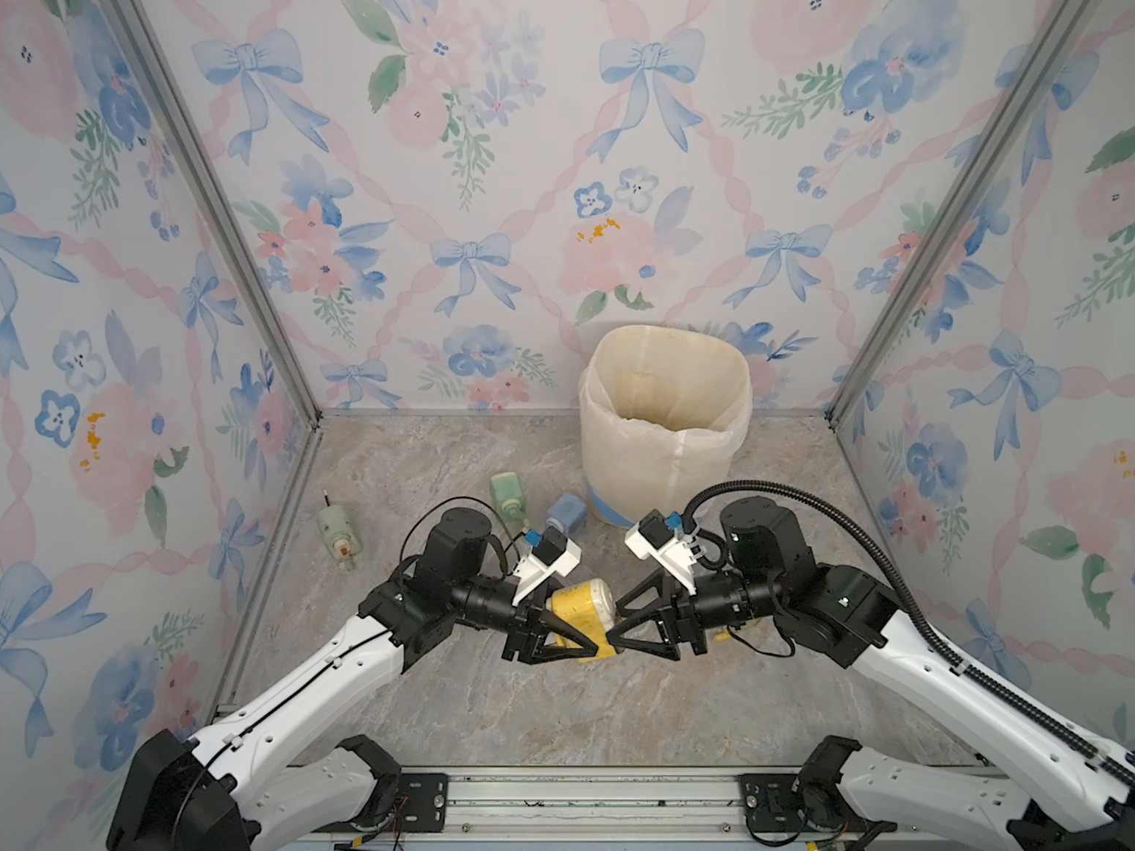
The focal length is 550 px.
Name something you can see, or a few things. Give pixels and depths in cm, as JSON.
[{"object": "pale green pencil sharpener", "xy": [340, 535], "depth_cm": 94.3}]
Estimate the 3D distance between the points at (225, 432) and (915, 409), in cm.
124.3
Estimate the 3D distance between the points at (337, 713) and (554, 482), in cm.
68.4
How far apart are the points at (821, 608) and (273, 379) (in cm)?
105.7
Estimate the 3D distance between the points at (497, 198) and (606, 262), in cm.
22.1
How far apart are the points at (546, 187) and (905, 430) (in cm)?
80.2
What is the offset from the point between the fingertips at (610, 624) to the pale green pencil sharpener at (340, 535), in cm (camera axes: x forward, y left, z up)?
30.7, 42.7, 6.6
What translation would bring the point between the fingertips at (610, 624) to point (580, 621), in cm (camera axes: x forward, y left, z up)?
-2.5, 3.7, 1.0
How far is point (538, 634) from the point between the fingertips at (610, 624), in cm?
9.1
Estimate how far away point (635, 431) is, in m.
0.800
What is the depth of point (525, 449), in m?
1.170
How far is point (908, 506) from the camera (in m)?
1.042
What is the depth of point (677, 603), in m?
0.564
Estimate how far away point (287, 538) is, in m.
1.048
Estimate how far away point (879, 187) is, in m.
0.891
